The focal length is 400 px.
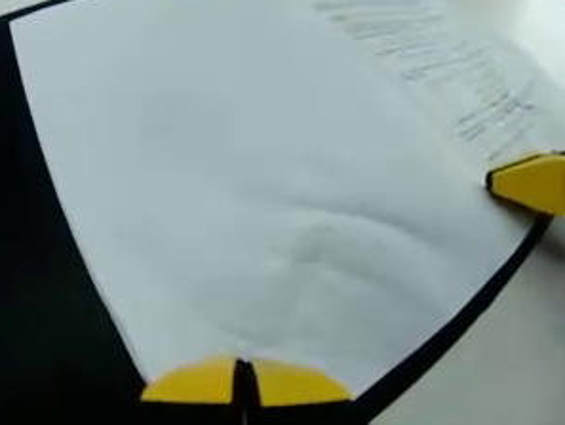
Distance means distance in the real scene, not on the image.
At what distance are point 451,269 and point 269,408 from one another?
4.33 inches

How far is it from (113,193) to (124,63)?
0.089 metres

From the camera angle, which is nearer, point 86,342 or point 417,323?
point 86,342

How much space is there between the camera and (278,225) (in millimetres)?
158

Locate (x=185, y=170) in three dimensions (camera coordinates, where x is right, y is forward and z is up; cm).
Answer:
(-4.1, 16.5, 1.7)

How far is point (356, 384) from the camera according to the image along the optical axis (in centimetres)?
13.0

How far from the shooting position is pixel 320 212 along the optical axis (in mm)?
164

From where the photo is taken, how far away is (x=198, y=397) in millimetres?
82

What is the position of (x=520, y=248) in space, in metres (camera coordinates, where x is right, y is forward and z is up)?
(0.126, 0.185, -0.021)

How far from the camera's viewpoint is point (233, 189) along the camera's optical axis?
16.4cm

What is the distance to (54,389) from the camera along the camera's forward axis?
10.7cm

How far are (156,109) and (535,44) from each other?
1.423 feet

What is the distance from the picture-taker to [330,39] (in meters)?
0.242

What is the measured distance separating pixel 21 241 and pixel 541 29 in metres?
0.601

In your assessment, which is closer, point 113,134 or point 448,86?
point 113,134

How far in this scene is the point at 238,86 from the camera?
0.201 m

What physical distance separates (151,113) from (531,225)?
0.663 feet

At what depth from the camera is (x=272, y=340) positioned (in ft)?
0.435

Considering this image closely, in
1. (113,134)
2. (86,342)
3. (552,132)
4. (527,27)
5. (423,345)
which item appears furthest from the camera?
(527,27)

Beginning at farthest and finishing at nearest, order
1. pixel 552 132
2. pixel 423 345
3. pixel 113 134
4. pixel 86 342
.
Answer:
pixel 552 132 > pixel 113 134 > pixel 423 345 > pixel 86 342

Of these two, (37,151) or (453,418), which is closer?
(453,418)

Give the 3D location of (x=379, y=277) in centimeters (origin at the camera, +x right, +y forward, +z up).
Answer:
(3.8, 15.3, -2.5)

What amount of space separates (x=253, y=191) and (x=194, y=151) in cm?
3.3
